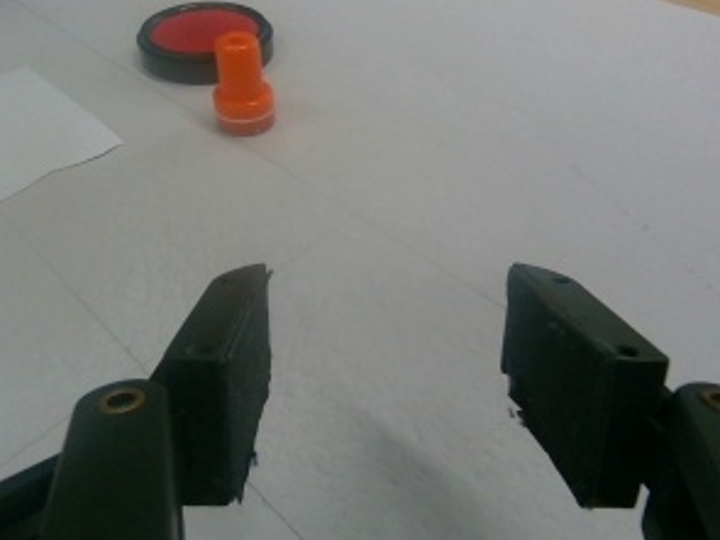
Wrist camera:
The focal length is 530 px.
Distance (the stamp at (242,84), pixel (32,255))	10.4 centimeters
Euclidean pixel (535,445)–pixel (677,436)	7.9 centimeters
direct distance pixel (15,101)–pixel (220,401)	24.6 centimeters
proximity winner pixel (32,255) vs the stamp at (242,84)	pixel (32,255)
pixel (330,423) z-depth	14.3 centimeters
pixel (535,445) z distance from camera	14.1 centimeters
camera depth of pixel (677,436)	6.6 centimeters
